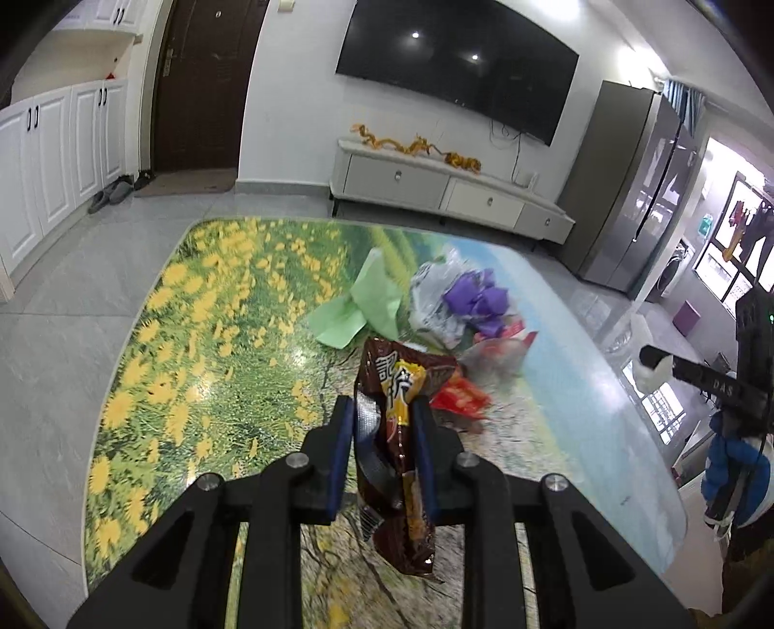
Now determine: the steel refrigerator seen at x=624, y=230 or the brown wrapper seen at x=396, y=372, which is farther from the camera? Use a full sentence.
Between the brown wrapper seen at x=396, y=372 and the steel refrigerator seen at x=624, y=230, the one that lies farther from the camera is the steel refrigerator.
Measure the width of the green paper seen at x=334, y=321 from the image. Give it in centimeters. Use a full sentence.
The width of the green paper seen at x=334, y=321 is 4.6cm.
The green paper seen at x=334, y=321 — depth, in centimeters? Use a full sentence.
The distance from the camera to the green paper seen at x=334, y=321 comes out to 25.5cm.
